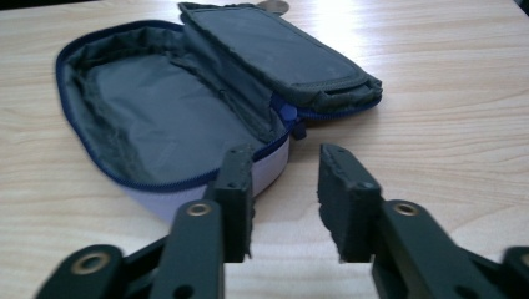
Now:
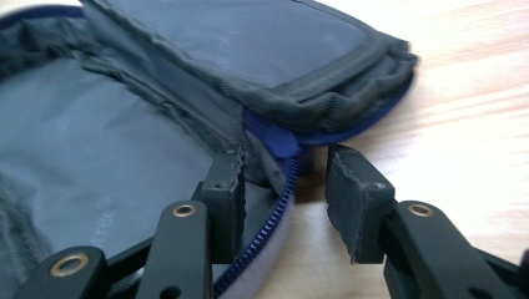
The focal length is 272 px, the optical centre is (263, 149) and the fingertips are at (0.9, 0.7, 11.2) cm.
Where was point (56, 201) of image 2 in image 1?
[143, 130]
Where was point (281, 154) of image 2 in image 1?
[287, 118]
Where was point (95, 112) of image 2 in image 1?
[174, 88]
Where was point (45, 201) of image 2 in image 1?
[137, 128]
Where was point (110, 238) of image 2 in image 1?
[172, 155]
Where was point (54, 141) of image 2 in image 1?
[144, 99]
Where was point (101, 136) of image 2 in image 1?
[176, 102]
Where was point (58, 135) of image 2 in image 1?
[147, 96]
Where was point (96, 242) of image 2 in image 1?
[164, 156]
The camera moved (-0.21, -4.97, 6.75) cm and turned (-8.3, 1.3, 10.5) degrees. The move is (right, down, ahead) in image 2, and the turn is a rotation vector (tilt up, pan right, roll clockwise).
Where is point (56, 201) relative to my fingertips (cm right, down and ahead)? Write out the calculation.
Match in image 1: (143, 130)
Lens distortion: small
Corrected for the turn = (143, 130) rotated by (8.3, -1.3, -10.5) degrees = (129, 113)
Disparity in y = 113 - 201 = -88 px
Pixels from centre = 113 - 149 = -36 px
Depth = (focal length × move down - pixels from centre × move ahead) / disparity = (272 × (-4.97) - (-36) × 6.75) / (-88) = (-1351.84 - (-243)) / (-88) = -1108.84 / (-88) = 12.6 cm
Right of the camera = (x - centre x) × depth / focal length = (56 - 263) × 12.6 / 272 = -9.6 cm
Down from the camera = (y - centre y) × depth / focal length = (201 - 149) × 12.6 / 272 = 2.4 cm
From the fingertips = (right, down, depth) - fingertips = (-9.6, 2.4, 12.6) - (0.9, 0.7, 11.2) = (-10.5, 1.7, 1.4) cm
If I closed now, would that point be between the fingertips? no
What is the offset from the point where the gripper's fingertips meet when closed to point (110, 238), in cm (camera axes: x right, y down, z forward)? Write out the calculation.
Match in image 1: (172, 155)
Lens distortion: small
Corrected for the turn = (172, 155) rotated by (8.3, -1.3, -10.5) degrees = (164, 133)
Disparity in y = 133 - 238 = -105 px
Pixels from centre = 133 - 149 = -16 px
Depth = (focal length × move down - pixels from centre × move ahead) / disparity = (272 × (-4.97) - (-16) × 6.75) / (-105) = (-1351.84 - (-108)) / (-105) = -1243.84 / (-105) = 11.8 cm
Right of the camera = (x - centre x) × depth / focal length = (110 - 263) × 11.8 / 272 = -6.6 cm
Down from the camera = (y - centre y) × depth / focal length = (238 - 149) × 11.8 / 272 = 3.9 cm
From the fingertips = (right, down, depth) - fingertips = (-6.6, 3.9, 11.8) - (0.9, 0.7, 11.2) = (-7.5, 3.2, 0.6) cm
If I closed now, would that point be between the fingertips? no
